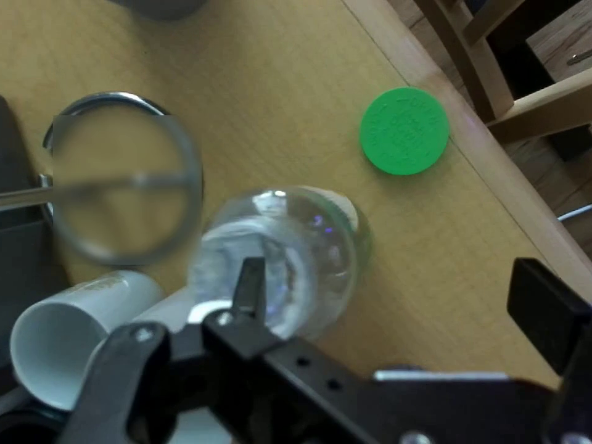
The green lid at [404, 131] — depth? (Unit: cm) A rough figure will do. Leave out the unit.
30

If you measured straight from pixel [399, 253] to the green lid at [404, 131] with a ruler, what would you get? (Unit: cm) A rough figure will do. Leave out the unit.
9

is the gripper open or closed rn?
Open, jaws wide apart

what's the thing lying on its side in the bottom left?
It's a white cup or mug, with its open end facing the lower left.

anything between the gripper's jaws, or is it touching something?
Nothing held between the jaws; a clear container is right by the left one, can't tell if they touch

